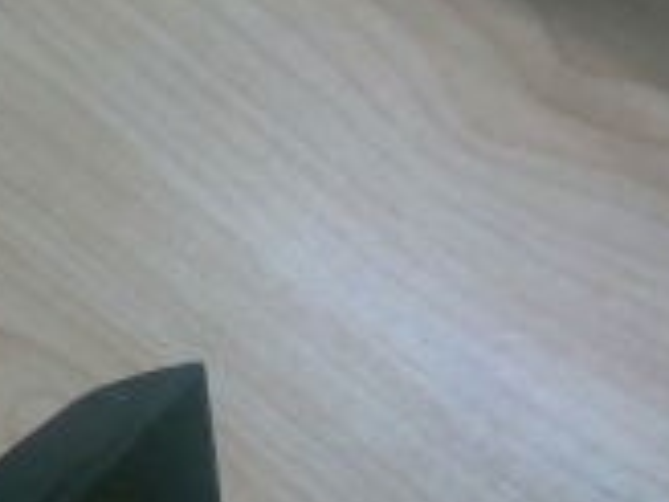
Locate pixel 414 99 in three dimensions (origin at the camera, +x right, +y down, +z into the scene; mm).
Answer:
(16, -29, 178)

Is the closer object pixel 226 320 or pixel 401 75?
pixel 226 320

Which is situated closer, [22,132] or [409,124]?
[409,124]

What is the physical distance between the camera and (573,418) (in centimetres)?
13.4

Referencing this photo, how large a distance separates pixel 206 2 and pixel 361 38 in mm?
38

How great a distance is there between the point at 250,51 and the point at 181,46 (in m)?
0.02

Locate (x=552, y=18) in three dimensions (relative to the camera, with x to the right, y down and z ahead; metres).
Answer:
(0.045, -0.048, 0.181)

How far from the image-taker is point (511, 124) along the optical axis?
169 mm

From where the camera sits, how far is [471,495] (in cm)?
13.2

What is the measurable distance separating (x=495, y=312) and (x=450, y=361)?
1.2 cm

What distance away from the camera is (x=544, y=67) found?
174 mm

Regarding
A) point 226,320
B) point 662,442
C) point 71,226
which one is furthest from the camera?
point 71,226

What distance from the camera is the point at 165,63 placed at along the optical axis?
201 mm

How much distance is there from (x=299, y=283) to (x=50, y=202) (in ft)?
0.18

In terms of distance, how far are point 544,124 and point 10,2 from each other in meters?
0.13

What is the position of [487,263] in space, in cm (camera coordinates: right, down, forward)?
(2.7, 0.2, 15.3)

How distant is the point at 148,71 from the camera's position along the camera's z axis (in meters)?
0.20

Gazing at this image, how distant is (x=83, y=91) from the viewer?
0.20 metres

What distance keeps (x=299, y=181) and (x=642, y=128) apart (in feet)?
0.21

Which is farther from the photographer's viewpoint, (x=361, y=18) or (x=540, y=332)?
(x=361, y=18)

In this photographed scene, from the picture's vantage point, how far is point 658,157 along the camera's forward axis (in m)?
0.16

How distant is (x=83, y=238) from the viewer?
0.591ft

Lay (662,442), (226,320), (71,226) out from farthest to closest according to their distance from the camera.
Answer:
(71,226), (226,320), (662,442)
